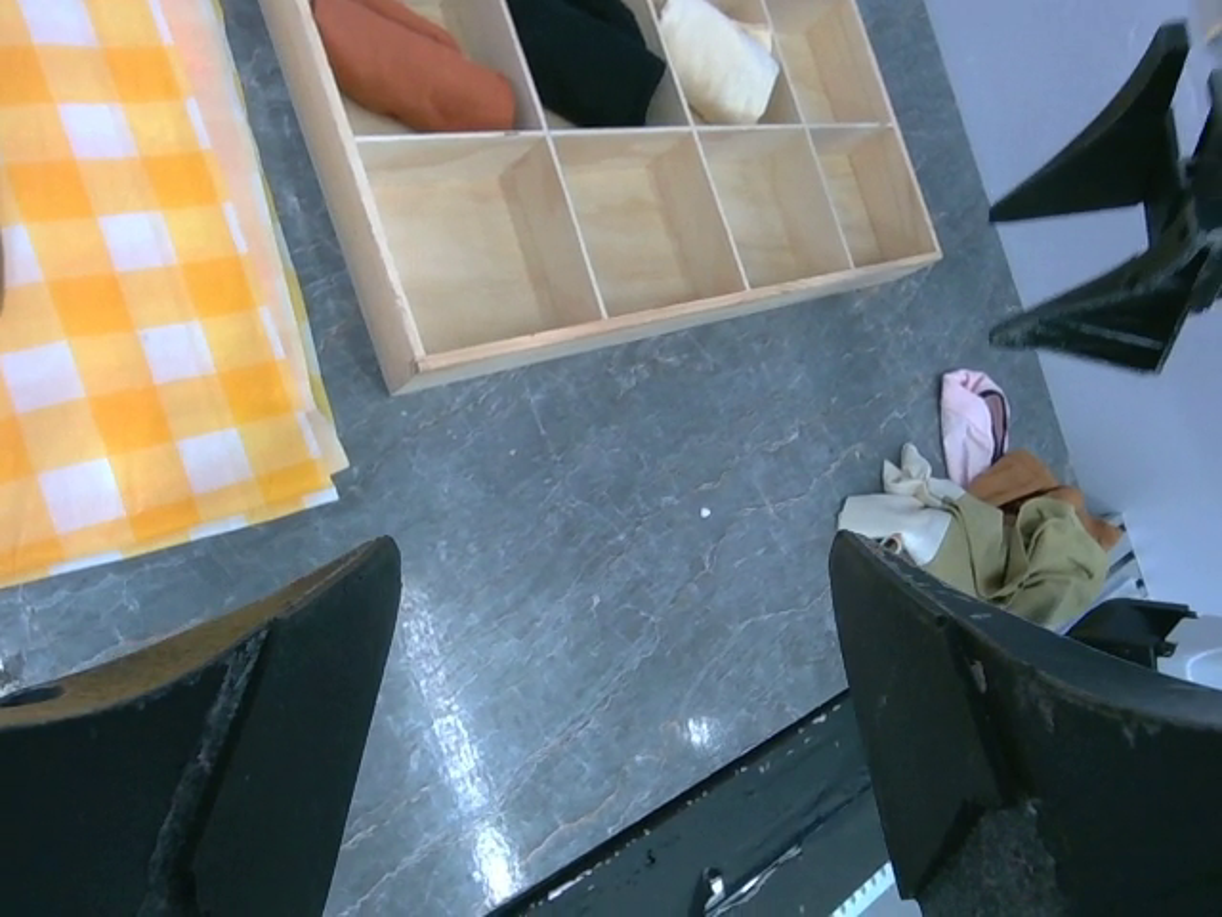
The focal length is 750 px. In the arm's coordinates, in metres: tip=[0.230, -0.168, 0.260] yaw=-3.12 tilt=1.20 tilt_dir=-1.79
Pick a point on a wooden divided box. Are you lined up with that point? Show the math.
Wooden divided box: pixel (541, 239)
Where the gripper would land if it went straight down: (346, 612)
Error right in the image ≈ 0.085 m
Error up in the image ≈ 0.212 m
Image right, in the arm's axes = (cos(yaw), sin(yaw)) = (cos(-3.12), sin(-3.12)) = (-1.000, -0.022)
Image up, in the arm's axes = (-sin(yaw), cos(yaw)) = (0.022, -1.000)
Move = error right * image right + error up * image up = 0.085 * (-1.000, -0.022) + 0.212 * (0.022, -1.000) = (-0.080, -0.214) m
Target = tip + move = (0.230, -0.168) + (-0.080, -0.214) = (0.150, -0.382) m
Length of the move = sqrt((-0.080)^2 + (-0.214)^2) = 0.228 m
Lined up (within 0.02 m)? 0.228 >= 0.02, so no
